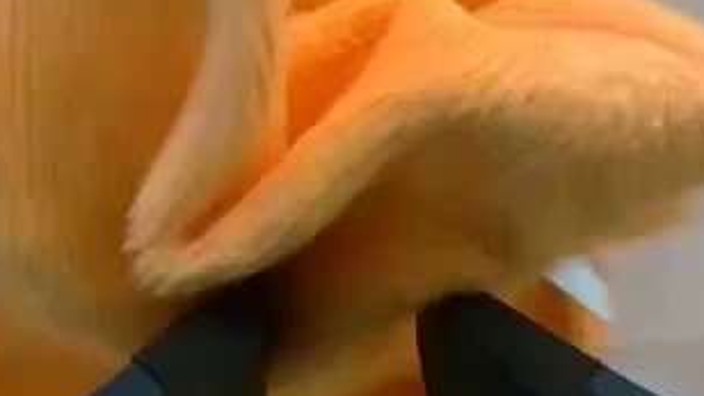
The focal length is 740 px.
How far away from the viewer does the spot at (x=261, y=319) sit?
91 mm
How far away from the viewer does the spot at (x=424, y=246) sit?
98 mm
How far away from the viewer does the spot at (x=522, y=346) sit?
81 mm
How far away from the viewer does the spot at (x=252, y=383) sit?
85 mm
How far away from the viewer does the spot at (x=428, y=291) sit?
98 mm
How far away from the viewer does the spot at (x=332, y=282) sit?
99 mm
